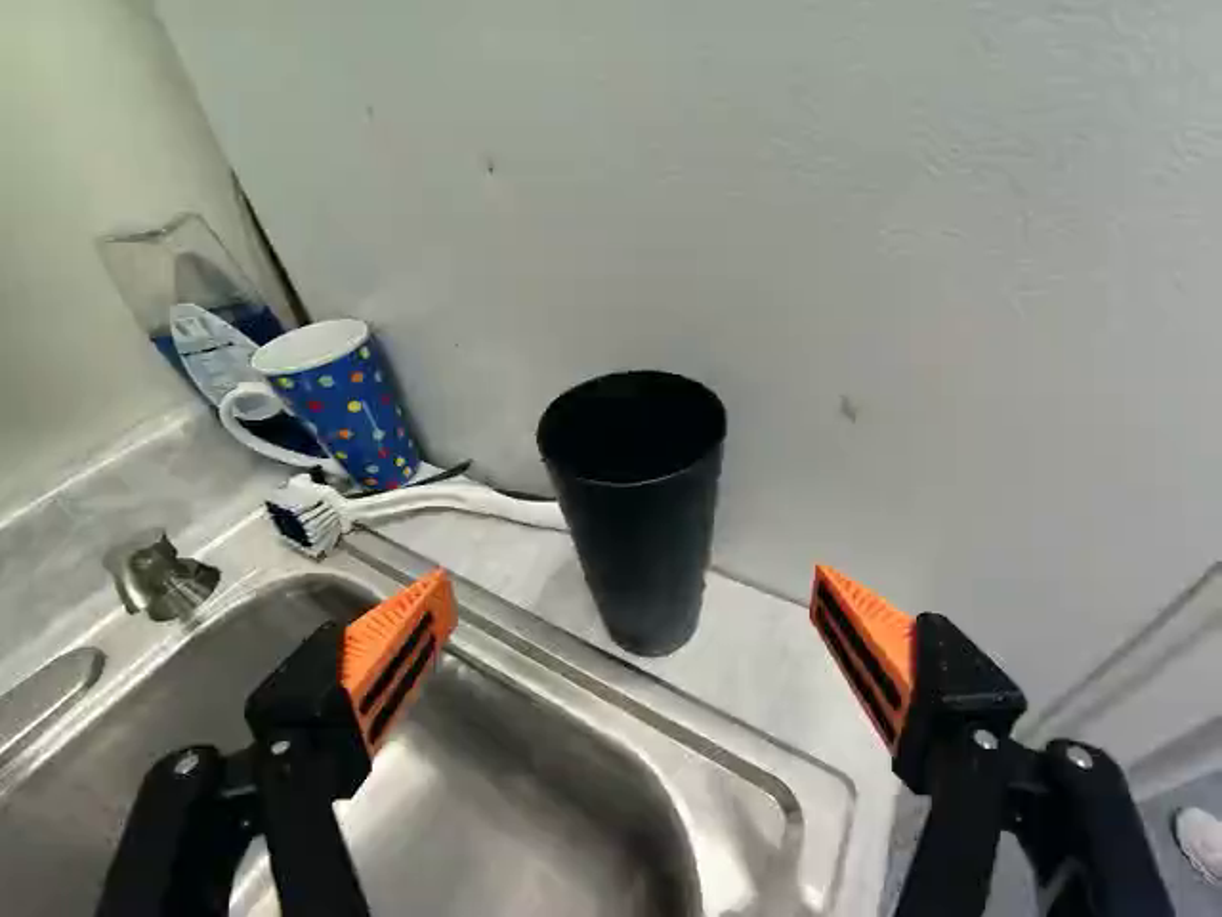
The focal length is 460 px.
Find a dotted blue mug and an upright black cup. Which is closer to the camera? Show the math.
Dotted blue mug: at (344, 405), depth ≈ 36.4 cm
Upright black cup: at (640, 507), depth ≈ 19.0 cm
Depths: 19.0 < 36.4
Answer: upright black cup
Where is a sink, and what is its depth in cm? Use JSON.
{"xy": [543, 765], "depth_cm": 28.1}
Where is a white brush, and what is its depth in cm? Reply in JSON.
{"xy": [432, 503], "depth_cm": 39.7}
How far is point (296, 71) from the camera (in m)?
0.257
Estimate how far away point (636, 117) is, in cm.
18.4
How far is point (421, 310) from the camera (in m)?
0.332
